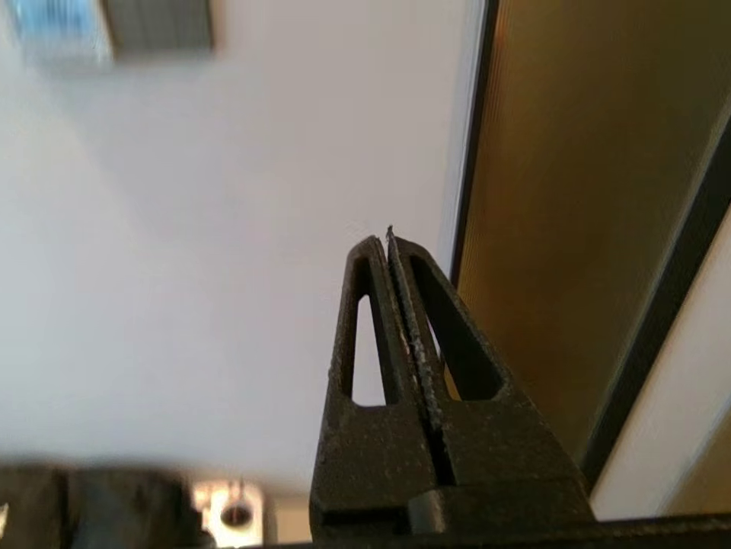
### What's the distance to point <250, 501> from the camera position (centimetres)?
77.4 cm

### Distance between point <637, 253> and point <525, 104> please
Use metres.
0.256 m

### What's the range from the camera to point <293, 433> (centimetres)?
73.3 cm

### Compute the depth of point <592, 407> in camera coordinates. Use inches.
30.8 in

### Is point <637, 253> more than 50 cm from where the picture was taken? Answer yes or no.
yes

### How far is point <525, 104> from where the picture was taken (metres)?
0.486 m

